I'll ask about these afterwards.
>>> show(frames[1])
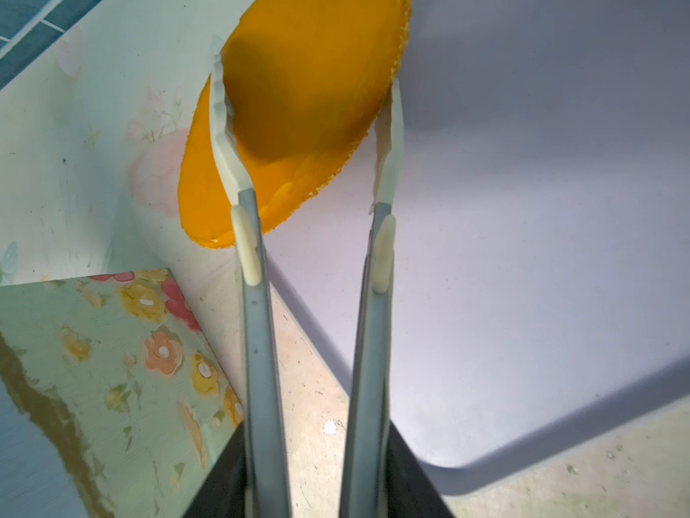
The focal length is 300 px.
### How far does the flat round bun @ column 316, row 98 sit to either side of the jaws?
0.004m right.

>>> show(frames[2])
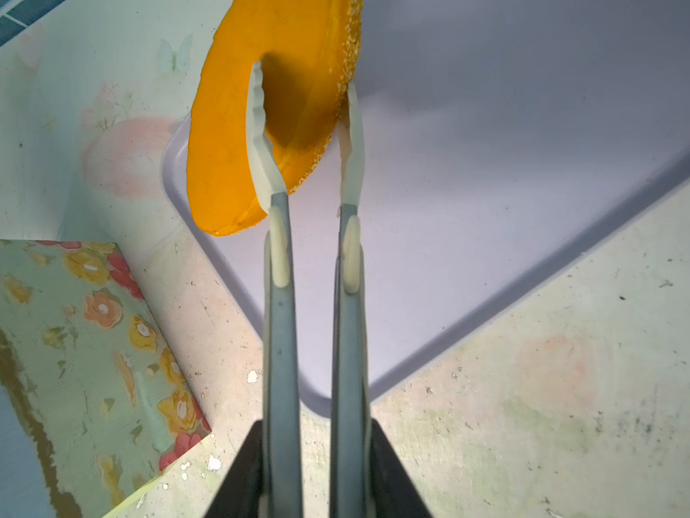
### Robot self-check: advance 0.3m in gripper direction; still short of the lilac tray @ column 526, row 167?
Nope.

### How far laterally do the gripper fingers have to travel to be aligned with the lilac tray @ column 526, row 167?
0.135m right.

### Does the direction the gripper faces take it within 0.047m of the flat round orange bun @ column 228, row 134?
Nope.

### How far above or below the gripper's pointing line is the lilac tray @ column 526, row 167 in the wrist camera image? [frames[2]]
0.052m up.

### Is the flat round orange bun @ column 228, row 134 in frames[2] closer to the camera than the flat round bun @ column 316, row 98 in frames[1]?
Nope.

